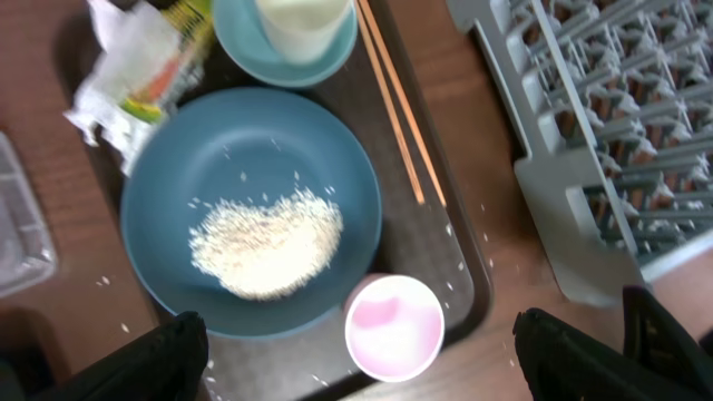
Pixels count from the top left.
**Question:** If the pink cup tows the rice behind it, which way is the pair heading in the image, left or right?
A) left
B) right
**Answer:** B) right

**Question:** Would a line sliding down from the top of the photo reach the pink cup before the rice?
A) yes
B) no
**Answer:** B) no

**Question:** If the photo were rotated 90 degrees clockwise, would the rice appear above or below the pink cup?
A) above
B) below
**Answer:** A) above

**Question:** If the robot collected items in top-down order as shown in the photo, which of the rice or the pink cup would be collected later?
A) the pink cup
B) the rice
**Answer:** A) the pink cup

